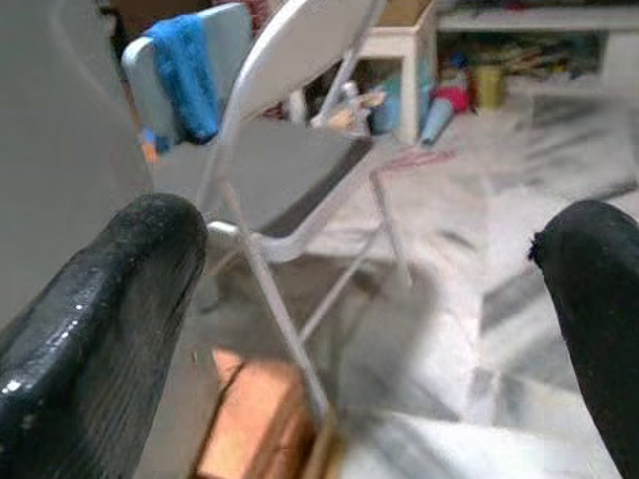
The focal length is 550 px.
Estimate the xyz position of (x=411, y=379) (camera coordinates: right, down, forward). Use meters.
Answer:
(0.184, 0.278, 1.097)

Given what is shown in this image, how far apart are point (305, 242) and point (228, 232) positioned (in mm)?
126

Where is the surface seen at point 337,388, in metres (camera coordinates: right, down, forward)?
(0.035, 0.296, 1.100)

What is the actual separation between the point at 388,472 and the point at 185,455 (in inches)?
14.39

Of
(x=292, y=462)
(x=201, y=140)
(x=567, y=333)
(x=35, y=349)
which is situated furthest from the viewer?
(x=201, y=140)

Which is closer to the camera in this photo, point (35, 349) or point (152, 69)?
point (35, 349)

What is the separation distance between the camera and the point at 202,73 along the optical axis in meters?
1.076

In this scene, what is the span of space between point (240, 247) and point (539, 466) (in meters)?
0.621

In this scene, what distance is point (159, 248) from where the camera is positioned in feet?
0.277

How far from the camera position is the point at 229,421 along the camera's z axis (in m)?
0.850

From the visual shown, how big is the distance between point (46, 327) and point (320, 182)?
3.006 feet

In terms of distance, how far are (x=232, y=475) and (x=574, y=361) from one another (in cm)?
77.5

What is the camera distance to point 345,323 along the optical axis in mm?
1243

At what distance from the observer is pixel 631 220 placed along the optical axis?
0.291ft

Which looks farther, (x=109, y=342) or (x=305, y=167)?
(x=305, y=167)

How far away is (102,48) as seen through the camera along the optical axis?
54.3 cm

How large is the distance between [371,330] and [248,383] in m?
0.390

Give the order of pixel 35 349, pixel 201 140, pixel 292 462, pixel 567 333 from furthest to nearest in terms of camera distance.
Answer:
1. pixel 201 140
2. pixel 292 462
3. pixel 567 333
4. pixel 35 349

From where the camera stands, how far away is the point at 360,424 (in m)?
1.030

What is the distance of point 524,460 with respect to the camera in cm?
93.7

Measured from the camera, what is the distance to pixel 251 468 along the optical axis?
0.795m

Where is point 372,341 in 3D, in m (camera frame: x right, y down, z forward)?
(0.114, 0.220, 1.190)
